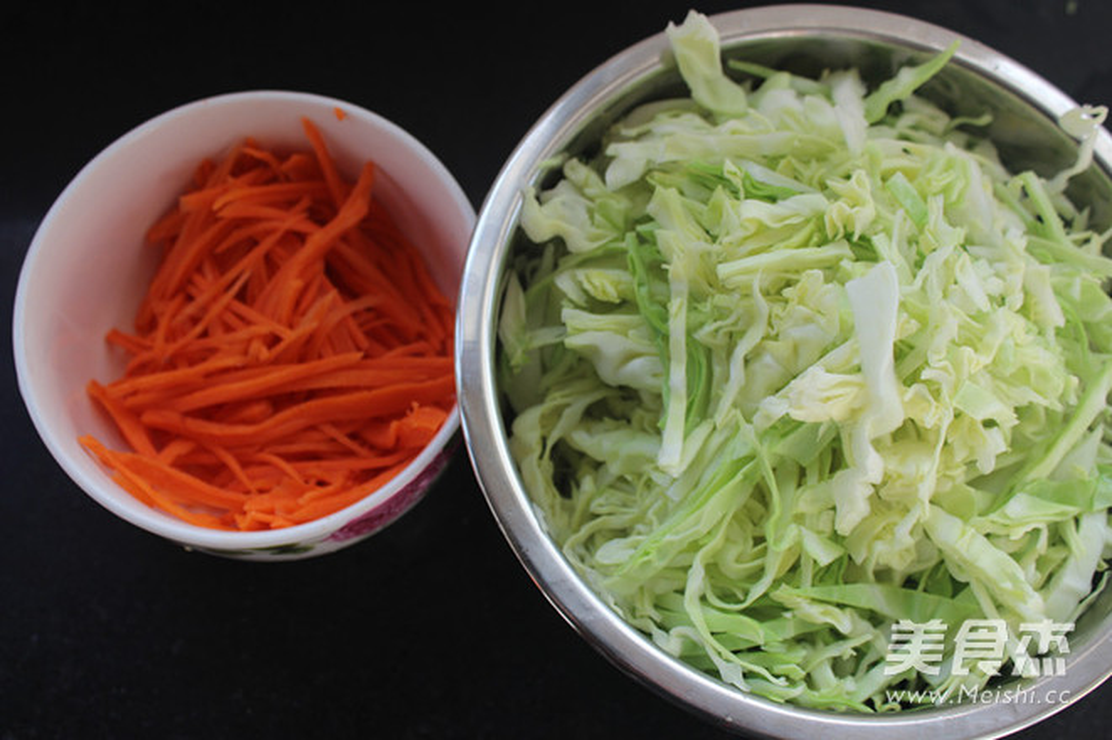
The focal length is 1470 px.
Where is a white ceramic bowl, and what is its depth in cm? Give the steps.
Location: (118, 273)
Edges: (44, 438), (387, 121)
Apparent span = sqrt((387 - 44)^2 + (438 - 121)^2) = 467 px
Real span ≈ 11.5 cm
Depth = focal length * real span / apparent span = 1470 * 11.5 / 467 = 36.2 cm
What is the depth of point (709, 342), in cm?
32.6
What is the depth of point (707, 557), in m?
0.320
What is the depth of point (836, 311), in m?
0.310
